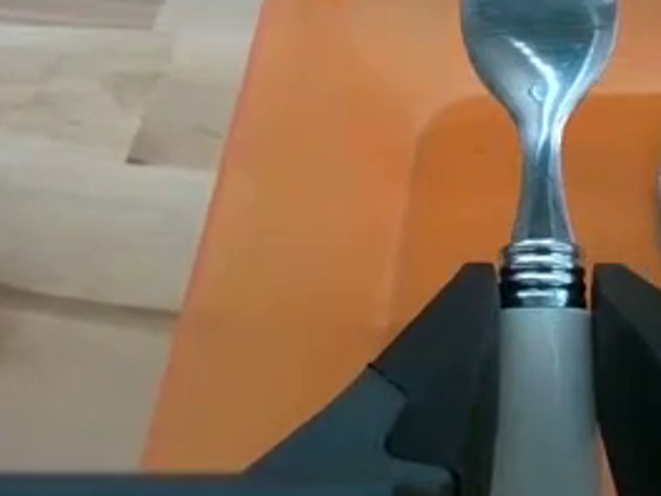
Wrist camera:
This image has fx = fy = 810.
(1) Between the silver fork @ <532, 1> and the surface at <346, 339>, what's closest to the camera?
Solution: the silver fork @ <532, 1>
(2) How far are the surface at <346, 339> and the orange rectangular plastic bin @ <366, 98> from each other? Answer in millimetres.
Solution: 53 millimeters
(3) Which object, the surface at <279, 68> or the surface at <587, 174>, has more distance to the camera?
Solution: the surface at <587, 174>
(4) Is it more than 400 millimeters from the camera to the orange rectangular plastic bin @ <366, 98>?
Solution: nope
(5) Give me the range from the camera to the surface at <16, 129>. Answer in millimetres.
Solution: 258 millimeters
